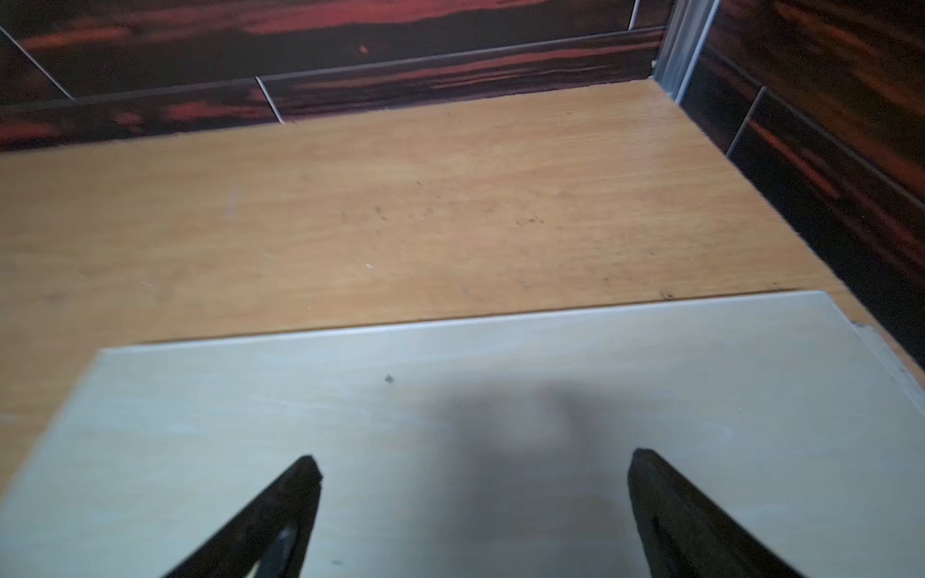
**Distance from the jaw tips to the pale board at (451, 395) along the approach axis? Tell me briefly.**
About 7.8 centimetres.

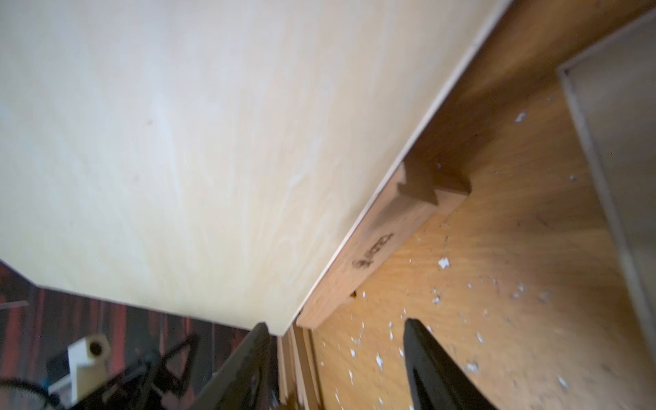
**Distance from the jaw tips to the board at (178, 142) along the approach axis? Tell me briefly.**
About 3.3 centimetres.

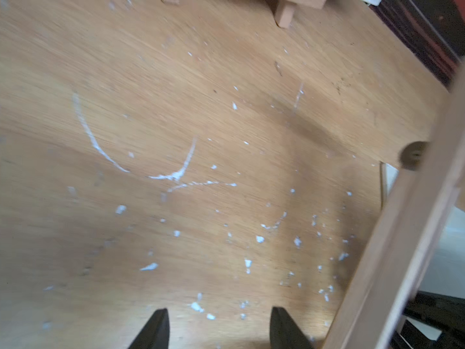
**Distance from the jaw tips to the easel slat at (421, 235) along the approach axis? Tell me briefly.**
About 5.9 centimetres.

